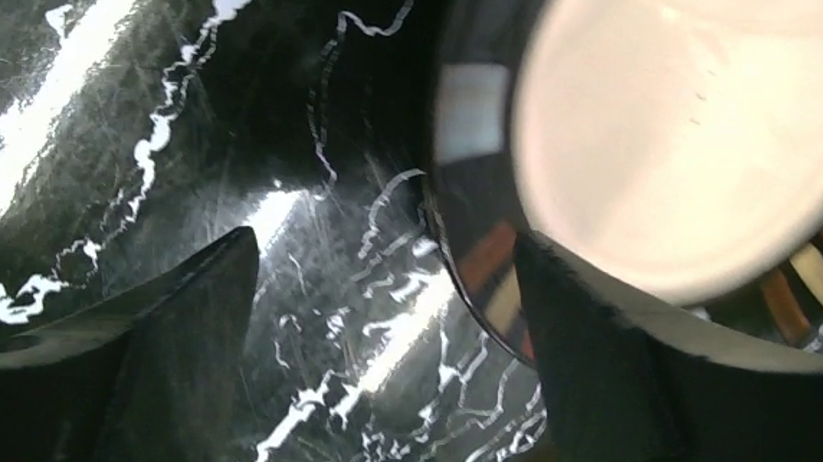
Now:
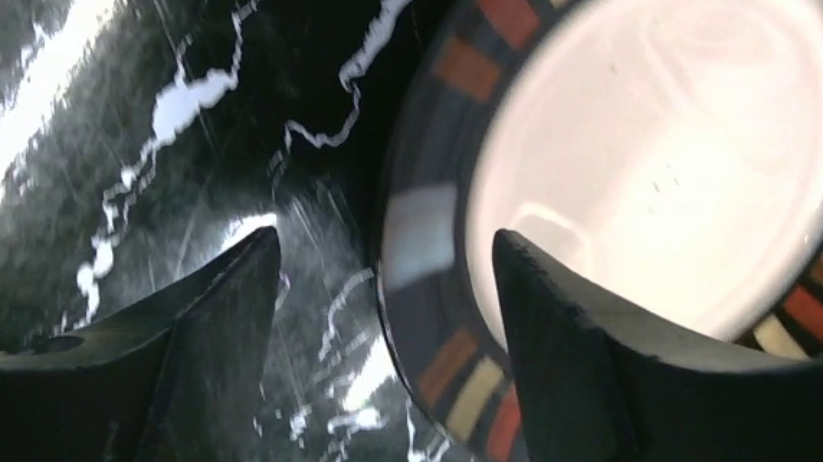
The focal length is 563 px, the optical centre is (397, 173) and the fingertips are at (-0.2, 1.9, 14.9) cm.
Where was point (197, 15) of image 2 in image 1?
out of view
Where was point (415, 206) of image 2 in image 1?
[466, 82]
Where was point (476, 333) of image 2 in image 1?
[517, 228]
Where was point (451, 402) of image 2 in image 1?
[488, 290]
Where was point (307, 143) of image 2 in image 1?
[360, 31]
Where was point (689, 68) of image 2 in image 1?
out of view
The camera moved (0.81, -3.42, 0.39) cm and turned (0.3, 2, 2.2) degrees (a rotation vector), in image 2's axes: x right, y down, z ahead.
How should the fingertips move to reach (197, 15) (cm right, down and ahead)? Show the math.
Match in image 1: out of view, so can't triangulate
Depth ≈ 15.4 cm
Right of the camera = (x − centre x) × depth / focal length = (197 − 397) × 15.4 / 563 = -5.5 cm
Down from the camera = (y − centre y) × depth / focal length = (15 − 173) × 15.4 / 563 = -4.3 cm
Offset = (right, down, depth) − fingertips = (-5.5, -4.3, 15.4) − (-0.2, 1.9, 14.9) = (-5.3, -6.2, 0.5) cm
Between the fingers? no
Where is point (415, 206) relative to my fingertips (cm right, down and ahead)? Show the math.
Match in image 1: (466, 82)
Lens distortion: small
Corrected for the turn = (466, 82) rotated by (-0.3, -2, -2.2) degrees = (443, 83)
Disparity in y = 83 − 206 = -123 px
Pixels from centre = 83 − 173 = -90 px
Depth = (focal length × move down − pixels from centre × move ahead) / disparity = (563 × (-3.42) − (-90) × 0.39) / (-123) = (-1925.46 − (-35.1)) / (-123) = -1890.36 / (-123) = 15.4 cm
Right of the camera = (x − centre x) × depth / focal length = (415 − 397) × 15.4 / 563 = 0.5 cm
Down from the camera = (y − centre y) × depth / focal length = (206 − 173) × 15.4 / 563 = 0.9 cm
Offset = (right, down, depth) − fingertips = (0.5, 0.9, 15.4) − (-0.2, 1.9, 14.9) = (0.7, -1.0, 0.5) cm
Between the fingers? maybe
